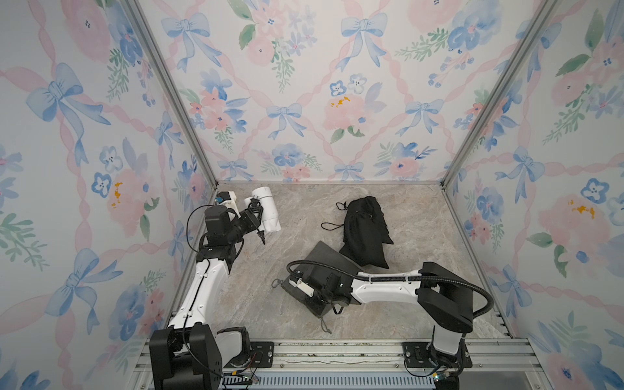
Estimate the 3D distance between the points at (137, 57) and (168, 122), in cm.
21.7
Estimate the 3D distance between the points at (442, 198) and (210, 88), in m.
1.115
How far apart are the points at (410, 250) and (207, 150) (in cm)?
99.3
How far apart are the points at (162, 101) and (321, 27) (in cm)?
60.5
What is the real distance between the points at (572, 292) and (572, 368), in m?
0.214
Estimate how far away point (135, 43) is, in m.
0.731
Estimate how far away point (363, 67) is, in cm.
85.1
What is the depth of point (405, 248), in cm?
100.0
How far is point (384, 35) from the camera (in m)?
0.783
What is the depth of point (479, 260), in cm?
101.7
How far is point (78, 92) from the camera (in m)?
0.537
